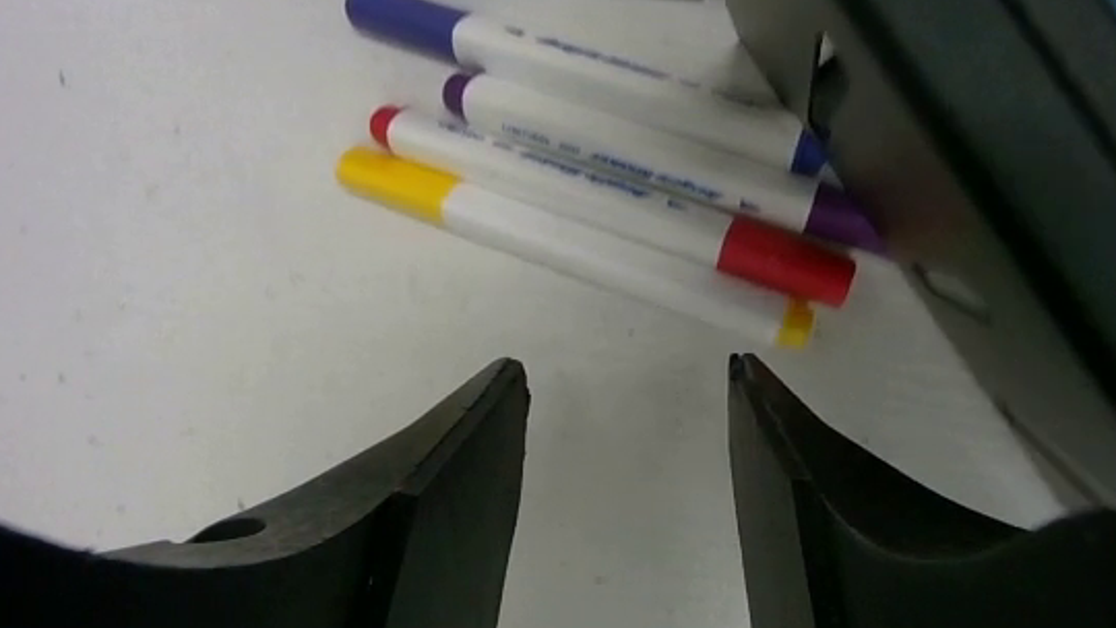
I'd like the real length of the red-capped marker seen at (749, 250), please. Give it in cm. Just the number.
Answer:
12
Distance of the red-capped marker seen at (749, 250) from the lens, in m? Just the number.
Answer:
0.19
